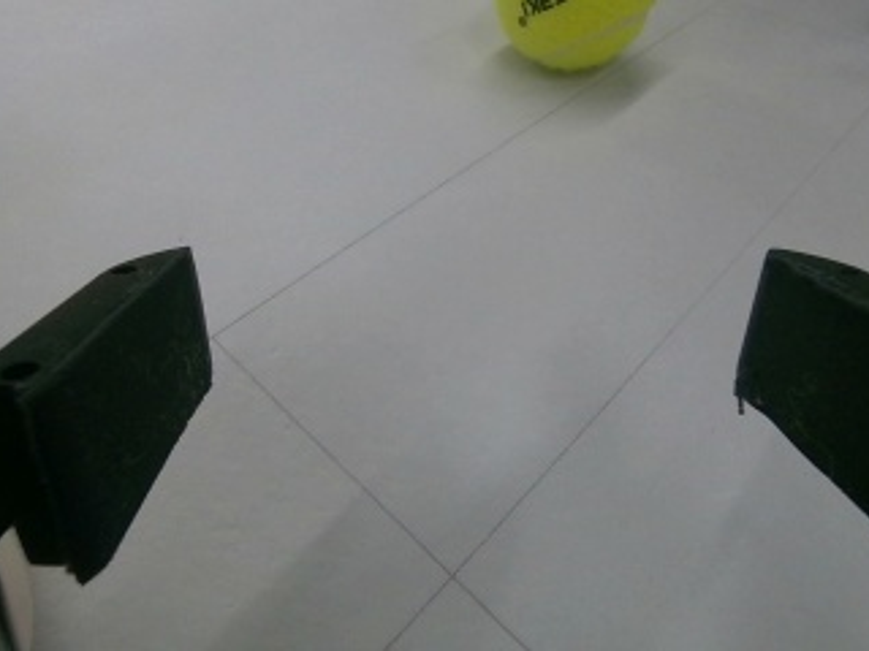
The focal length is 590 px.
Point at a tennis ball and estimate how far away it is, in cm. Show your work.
Pixel: (571, 33)
Edges: (506, 35), (639, 35)
Span in the image = 639 − 506 = 133 px
True span ≈ 5.3 cm
Distance = focal length × true span / span in the image = 590 × 5.3 / 133 = 23.5 cm
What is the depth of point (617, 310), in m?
0.169
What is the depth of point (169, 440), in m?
0.083
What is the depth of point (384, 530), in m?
0.126
